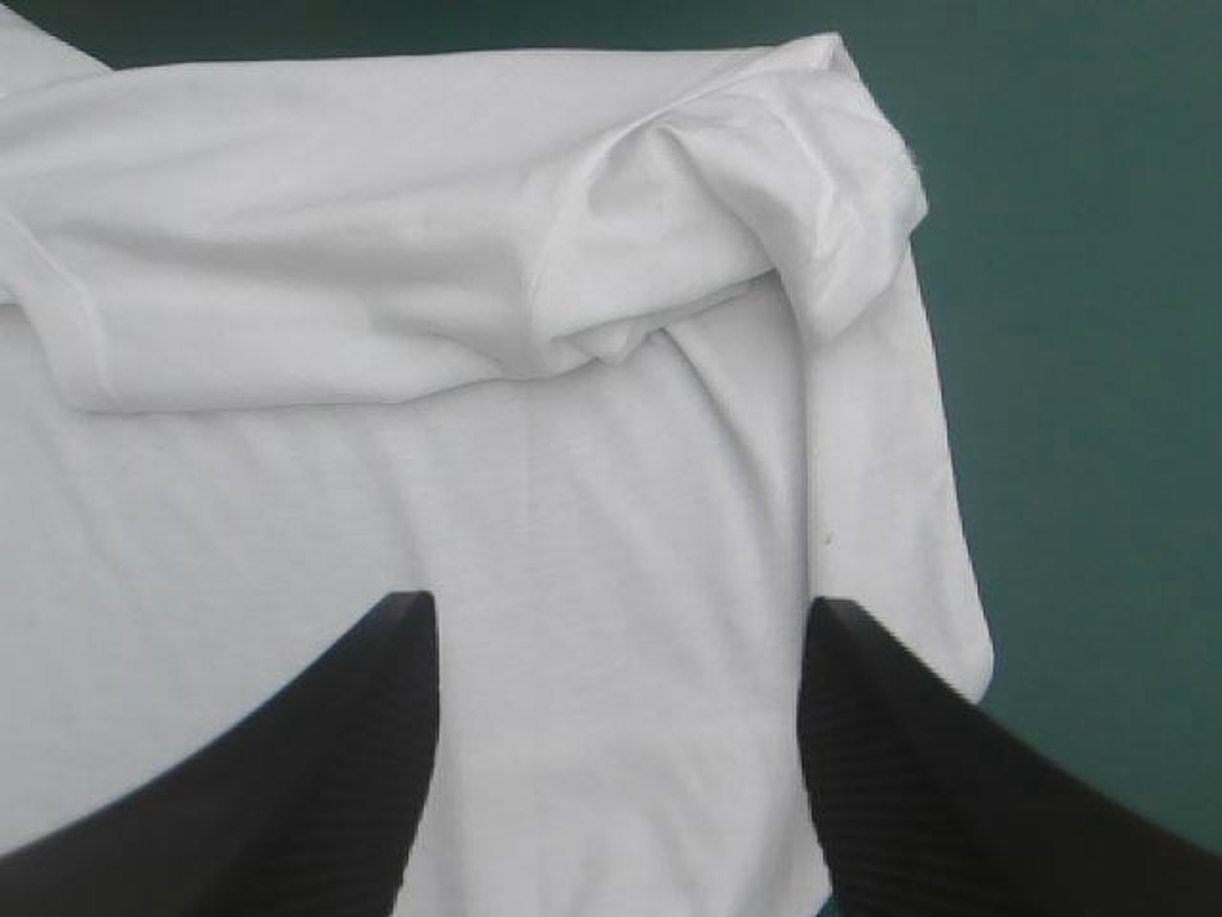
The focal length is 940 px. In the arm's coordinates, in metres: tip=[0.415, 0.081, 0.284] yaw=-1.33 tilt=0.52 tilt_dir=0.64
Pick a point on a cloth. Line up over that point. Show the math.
Cloth: at (545, 339)
Where the gripper would land: (735, 576)
Error right in the picture ≈ -0.059 m
Error up in the picture ≈ 0.075 m
Picture right, in the arm's axes = (cos(yaw), sin(yaw)) = (cos(-1.33), sin(-1.33)) = (0.238, -0.971)
Picture up, in the arm's axes = (-sin(yaw), cos(yaw)) = (0.971, 0.238)
Move = error right × picture right + error up × picture up = -0.059 × (0.238, -0.971) + 0.075 × (0.971, 0.238) = (0.059, 0.075) m
New position = tip + move = (0.415, 0.081) + (0.059, 0.075) = (0.474, 0.156) m
Distance to move = √(0.059² + 0.075²) = 0.095 m
Lined up before the move (within 0.02 m)? 0.095 ≥ 0.02, so no
